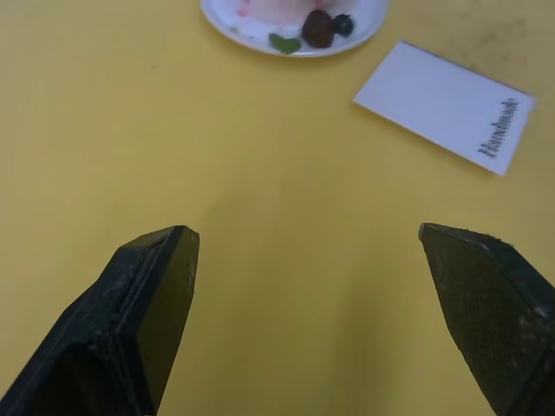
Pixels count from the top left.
Prompt: Tell me the distance from the viewpoint to the matchbox at (442, 103). Measure in inches.
Response: about 7.7 inches

Prompt: Is the surface at (323, 268) less than 4 inches from the camera? (Y/N)
Response: N

Prompt: distance between the matchbox at (442, 103) and the surface at (256, 174) (inches)?
Response: about 4.7 inches

Prompt: Depth to the surface at (464, 133), please. Measure in inches.
Response: about 7.3 inches

Prompt: Camera-to-surface at (398, 156) range (inches)?
Response: about 7.3 inches

